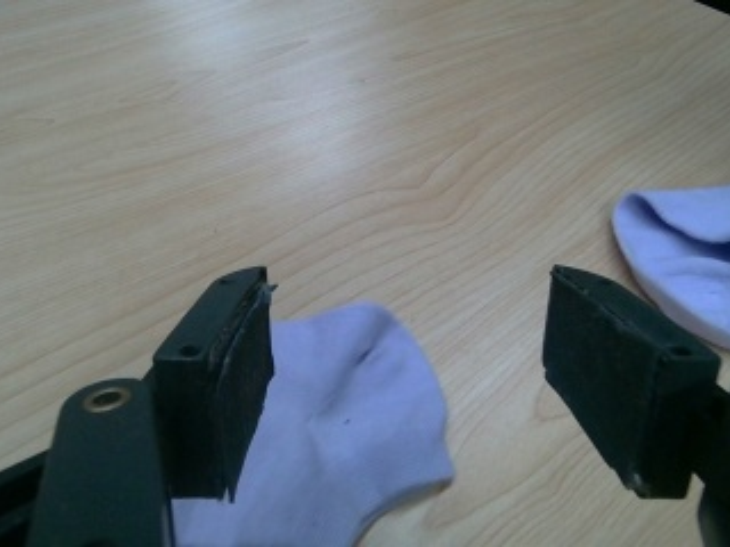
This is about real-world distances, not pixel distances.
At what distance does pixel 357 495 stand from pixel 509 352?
0.083m

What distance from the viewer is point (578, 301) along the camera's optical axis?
86 mm

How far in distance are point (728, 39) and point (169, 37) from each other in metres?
0.411

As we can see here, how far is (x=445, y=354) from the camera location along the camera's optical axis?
195 mm

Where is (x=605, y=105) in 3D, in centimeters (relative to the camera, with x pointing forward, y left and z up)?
(31.1, -15.0, 10.5)

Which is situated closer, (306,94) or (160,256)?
(160,256)

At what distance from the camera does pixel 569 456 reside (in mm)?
172

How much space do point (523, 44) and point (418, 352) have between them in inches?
10.71

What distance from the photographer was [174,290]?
0.208m

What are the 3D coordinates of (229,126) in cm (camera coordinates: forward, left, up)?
(28.0, 7.7, 8.4)

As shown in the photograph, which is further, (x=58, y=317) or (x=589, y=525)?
(x=58, y=317)

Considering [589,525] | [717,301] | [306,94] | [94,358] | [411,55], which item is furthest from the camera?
[411,55]

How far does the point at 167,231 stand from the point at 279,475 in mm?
128

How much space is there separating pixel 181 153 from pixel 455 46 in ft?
0.678

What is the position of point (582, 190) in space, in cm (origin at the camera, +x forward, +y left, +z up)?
(26.0, -11.4, 4.3)

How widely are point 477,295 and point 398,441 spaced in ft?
0.252

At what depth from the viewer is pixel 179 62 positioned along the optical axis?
0.320 m

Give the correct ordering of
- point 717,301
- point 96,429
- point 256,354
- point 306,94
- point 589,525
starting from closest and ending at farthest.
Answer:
point 96,429 < point 256,354 < point 589,525 < point 717,301 < point 306,94

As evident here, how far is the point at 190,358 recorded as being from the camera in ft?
0.225

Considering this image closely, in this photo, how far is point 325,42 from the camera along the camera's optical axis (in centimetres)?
34.5

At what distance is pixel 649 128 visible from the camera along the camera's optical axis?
0.976ft

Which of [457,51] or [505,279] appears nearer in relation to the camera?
[505,279]

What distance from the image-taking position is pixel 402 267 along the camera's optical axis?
0.222m
